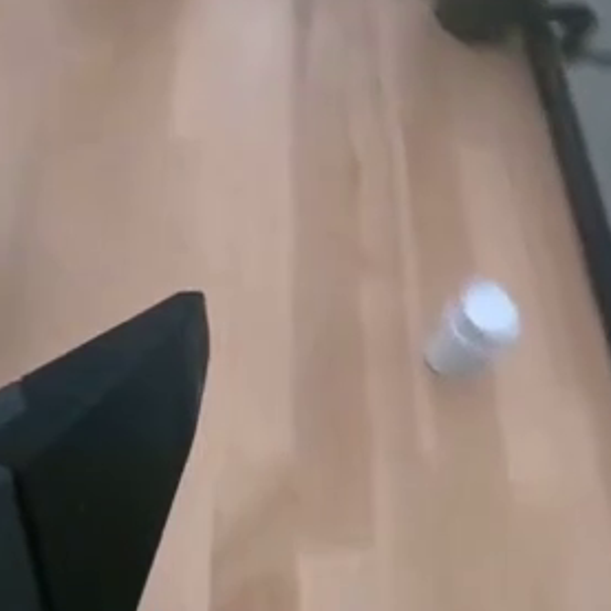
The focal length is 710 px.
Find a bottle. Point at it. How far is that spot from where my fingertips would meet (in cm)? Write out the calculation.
Where the fingertips would meet: pixel (416, 341), depth ≈ 10.9 cm
Bottle: pixel (477, 334), depth ≈ 44.1 cm
Forward = object depth − fingertip depth = 44.1 − 10.9 = 33.2 cm
Right of the fingertips ≈ 7.0 cm
Down from the fingertips ≈ 5.2 cm
Straight-line distance = √(forward² + right² + down²) = √(33.2² + 7.0² + 5.2²) = 34.3 cm
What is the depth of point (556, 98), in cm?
66.8
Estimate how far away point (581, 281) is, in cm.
56.9
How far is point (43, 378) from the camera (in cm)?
8.1
